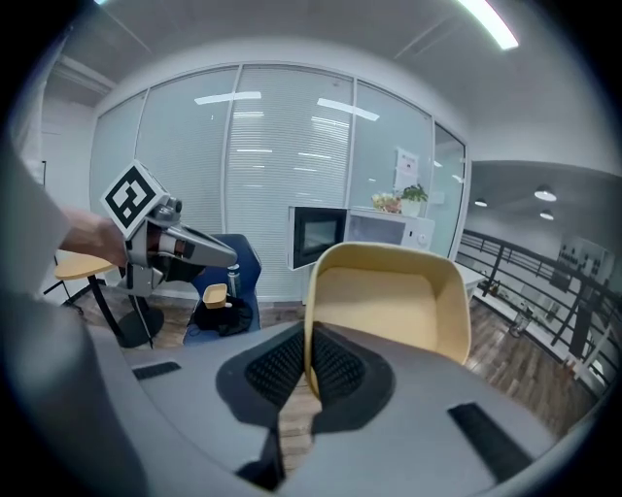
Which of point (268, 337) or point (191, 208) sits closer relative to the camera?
point (268, 337)

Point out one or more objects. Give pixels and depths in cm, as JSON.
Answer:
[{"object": "food container", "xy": [389, 312], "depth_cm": 13.9}]

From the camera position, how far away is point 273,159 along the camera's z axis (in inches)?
42.00

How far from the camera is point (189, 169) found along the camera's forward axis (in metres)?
0.925

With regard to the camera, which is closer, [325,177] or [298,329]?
[298,329]

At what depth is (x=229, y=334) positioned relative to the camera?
544mm

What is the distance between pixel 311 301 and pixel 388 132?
175.7cm

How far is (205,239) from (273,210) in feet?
3.520

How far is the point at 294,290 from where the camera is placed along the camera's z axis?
1.463 meters

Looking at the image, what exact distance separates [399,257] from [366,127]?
155.2 centimetres

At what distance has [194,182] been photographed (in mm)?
969

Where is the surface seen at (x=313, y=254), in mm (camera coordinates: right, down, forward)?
(5, 28, 617)

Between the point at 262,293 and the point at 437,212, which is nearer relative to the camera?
the point at 262,293

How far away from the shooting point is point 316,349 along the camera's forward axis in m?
0.094

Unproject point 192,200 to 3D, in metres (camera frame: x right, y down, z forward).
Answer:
(-1.014, -0.407, 1.008)

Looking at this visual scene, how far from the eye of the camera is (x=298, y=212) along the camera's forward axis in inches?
19.61

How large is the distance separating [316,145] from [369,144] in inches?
20.42

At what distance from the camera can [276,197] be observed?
1.167 m
